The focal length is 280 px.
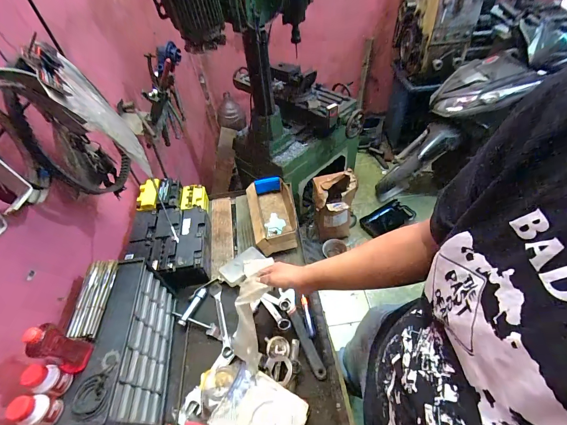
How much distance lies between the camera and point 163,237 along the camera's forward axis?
780mm

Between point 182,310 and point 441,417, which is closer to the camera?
point 441,417

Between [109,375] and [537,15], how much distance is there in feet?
6.372

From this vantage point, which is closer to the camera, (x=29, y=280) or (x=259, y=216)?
(x=29, y=280)

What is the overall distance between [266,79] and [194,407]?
140.3cm

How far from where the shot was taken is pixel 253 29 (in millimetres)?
974

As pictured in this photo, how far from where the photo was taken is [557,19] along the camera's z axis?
1232 millimetres

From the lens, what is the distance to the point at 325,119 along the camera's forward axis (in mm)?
1394

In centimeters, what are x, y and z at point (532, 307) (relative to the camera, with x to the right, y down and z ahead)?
(17.5, 6.7, 19.5)

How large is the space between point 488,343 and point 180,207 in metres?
0.814

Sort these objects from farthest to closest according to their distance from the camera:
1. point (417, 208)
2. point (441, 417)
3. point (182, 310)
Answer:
point (417, 208) → point (182, 310) → point (441, 417)

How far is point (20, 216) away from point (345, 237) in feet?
4.826

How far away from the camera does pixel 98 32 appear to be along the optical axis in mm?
863

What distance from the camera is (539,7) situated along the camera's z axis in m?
1.220

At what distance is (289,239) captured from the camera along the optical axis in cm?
81.4

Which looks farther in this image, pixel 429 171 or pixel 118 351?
pixel 429 171

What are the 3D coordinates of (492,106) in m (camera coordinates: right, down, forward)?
(0.957, -0.486, 1.273)

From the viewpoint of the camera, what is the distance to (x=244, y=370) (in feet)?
1.962

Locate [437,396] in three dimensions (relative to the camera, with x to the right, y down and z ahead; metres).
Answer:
(0.150, 0.179, 0.271)

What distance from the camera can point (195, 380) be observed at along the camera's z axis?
62.8cm

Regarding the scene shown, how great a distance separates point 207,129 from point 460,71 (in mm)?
1877

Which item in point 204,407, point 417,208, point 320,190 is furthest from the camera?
point 417,208

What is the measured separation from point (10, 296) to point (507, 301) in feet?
2.212
